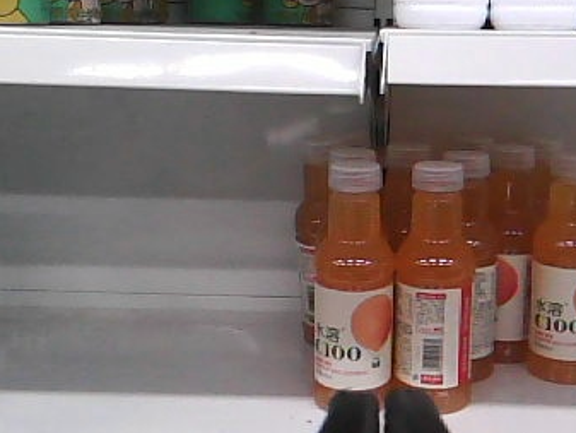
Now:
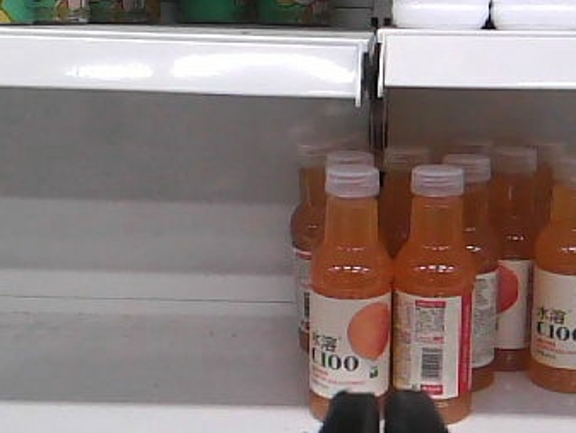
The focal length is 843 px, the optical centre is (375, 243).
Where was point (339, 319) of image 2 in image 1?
[342, 310]
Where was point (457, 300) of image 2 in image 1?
[457, 292]
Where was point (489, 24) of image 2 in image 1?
[488, 25]
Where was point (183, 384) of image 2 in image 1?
[191, 375]
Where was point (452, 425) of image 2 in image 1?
[452, 414]
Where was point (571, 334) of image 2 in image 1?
[568, 326]
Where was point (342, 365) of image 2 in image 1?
[345, 355]
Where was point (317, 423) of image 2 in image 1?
[320, 413]
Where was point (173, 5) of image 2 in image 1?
[180, 6]
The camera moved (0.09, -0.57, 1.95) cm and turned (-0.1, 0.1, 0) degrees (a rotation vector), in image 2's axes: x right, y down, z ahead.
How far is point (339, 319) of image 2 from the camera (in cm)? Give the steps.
Match in image 1: (342, 310)
Lens distortion: small
Corrected for the turn = (342, 310) rotated by (0.1, -0.1, 0) degrees = (341, 309)
Shift in y = 309 - 319 = -10 px
Pixels from centre = 309 - 243 = 66 px
Depth = (focal length * move down - pixels from centre * move ahead) / shift = (843 * (-0.57) - 66 * 1.95) / (-10) = (-480.51 - 128.7) / (-10) = -609.21 / (-10) = 60.9 cm
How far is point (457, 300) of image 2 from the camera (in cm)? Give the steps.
Match in image 1: (457, 292)
Lens distortion: small
Corrected for the turn = (457, 292) rotated by (0.1, -0.1, 0) degrees = (456, 291)
Shift in y = 291 - 300 = -9 px, too small to triangulate
Estimated depth ≈ 62.4 cm
